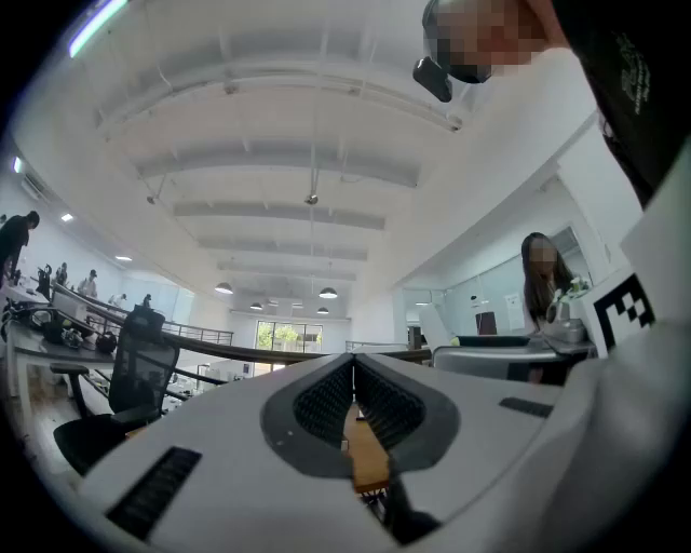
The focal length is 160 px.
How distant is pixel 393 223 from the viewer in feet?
11.462

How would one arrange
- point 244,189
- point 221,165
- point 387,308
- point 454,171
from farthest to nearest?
1. point 387,308
2. point 244,189
3. point 221,165
4. point 454,171

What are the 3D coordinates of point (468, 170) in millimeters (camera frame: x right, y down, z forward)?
(1430, -1254, 1488)

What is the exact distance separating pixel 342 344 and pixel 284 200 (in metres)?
5.815

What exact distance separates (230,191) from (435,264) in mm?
4303

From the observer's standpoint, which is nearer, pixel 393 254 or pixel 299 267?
pixel 393 254

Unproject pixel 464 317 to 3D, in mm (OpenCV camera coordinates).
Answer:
(2902, 1054, 3498)

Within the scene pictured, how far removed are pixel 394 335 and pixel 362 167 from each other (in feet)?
11.423

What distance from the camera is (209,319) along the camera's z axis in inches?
196.54

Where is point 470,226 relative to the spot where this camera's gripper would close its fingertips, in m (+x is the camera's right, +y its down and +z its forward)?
(1.361, -0.600, 1.436)

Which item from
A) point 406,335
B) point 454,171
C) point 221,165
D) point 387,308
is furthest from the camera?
point 387,308

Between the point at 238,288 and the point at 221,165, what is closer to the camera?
the point at 221,165

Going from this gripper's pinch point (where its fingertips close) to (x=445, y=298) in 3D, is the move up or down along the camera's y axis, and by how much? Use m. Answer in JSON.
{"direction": "down", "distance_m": 0.627}

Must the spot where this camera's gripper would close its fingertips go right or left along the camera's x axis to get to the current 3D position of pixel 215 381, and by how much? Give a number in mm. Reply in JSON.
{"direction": "left", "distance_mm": 830}

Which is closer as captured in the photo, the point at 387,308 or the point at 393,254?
the point at 393,254

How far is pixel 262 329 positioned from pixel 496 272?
7.855 m

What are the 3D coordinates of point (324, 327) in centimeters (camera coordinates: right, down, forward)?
(-101.8, 226.6, 672.4)

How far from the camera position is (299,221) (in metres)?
3.826

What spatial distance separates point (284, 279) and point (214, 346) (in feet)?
18.496

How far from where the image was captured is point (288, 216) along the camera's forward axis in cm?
352.0

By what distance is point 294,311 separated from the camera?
6.662 meters

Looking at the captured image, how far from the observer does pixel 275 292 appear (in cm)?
669.0

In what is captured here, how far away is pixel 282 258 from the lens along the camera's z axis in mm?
5225

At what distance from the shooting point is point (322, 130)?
1.866 metres

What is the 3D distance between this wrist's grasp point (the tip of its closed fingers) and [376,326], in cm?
468.4

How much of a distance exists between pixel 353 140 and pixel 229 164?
79.73 inches

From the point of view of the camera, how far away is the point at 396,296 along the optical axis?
12.850 feet
